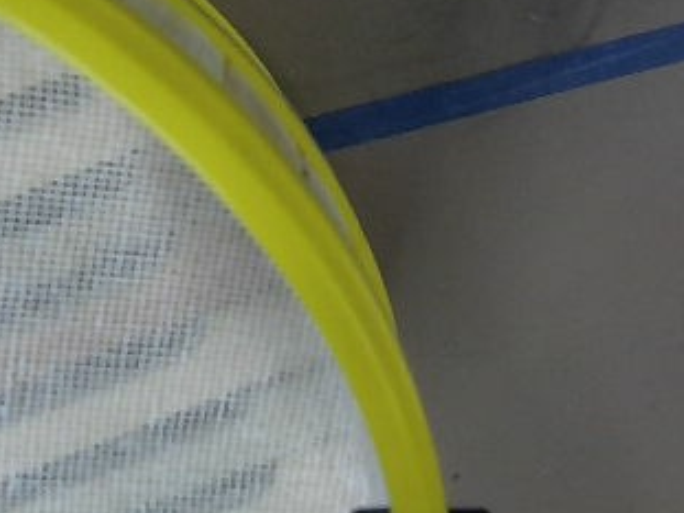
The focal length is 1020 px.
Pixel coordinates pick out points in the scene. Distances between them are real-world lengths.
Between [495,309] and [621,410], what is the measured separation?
0.052 m

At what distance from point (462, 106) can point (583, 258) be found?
0.056 metres

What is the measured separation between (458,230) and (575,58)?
0.174 ft

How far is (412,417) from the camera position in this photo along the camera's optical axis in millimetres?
141

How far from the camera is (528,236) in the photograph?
269 millimetres

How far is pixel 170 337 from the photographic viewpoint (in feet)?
0.586

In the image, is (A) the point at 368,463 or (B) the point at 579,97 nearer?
(A) the point at 368,463

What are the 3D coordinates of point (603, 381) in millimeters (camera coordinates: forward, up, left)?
(290, -35, -74)

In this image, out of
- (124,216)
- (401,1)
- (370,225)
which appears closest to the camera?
(124,216)

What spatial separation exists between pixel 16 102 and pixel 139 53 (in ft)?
0.180

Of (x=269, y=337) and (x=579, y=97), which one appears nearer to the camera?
(x=269, y=337)

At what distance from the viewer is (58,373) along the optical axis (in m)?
0.184

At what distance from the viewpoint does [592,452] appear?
298mm

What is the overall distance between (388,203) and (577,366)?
2.94 inches

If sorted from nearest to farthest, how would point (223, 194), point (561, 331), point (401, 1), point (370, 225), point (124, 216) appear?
point (223, 194)
point (124, 216)
point (401, 1)
point (370, 225)
point (561, 331)

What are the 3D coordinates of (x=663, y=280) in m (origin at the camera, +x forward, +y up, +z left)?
(0.280, -0.007, -0.088)

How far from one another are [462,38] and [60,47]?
0.489 ft

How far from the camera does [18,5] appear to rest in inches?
4.41

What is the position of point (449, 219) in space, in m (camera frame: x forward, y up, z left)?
(0.264, 0.010, -0.028)

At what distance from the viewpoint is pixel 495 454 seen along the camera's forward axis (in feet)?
0.964

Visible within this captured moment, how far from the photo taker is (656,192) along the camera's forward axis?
0.885 ft

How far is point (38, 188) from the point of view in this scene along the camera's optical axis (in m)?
0.169

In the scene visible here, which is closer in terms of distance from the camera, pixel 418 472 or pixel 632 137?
pixel 418 472
